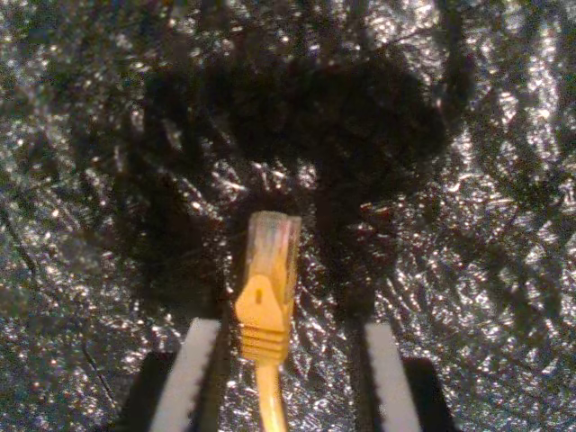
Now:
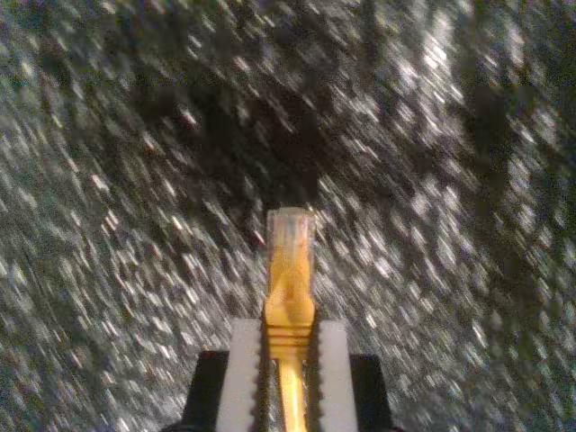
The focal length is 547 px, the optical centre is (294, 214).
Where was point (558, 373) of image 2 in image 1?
out of view
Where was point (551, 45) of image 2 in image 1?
out of view
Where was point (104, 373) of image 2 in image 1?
out of view
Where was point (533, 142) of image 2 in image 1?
out of view
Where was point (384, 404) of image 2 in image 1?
on the gripper
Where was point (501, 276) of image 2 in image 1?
out of view
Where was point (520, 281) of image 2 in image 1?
out of view
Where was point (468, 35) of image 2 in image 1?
out of view
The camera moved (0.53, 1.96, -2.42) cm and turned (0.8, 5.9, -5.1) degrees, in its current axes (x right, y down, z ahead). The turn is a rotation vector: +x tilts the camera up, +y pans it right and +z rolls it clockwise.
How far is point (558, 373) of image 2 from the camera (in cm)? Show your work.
In image 1: out of view, so can't triangulate
Depth ≈ 22.5 cm
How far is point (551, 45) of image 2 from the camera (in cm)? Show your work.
In image 1: out of view, so can't triangulate
Depth ≈ 16.0 cm
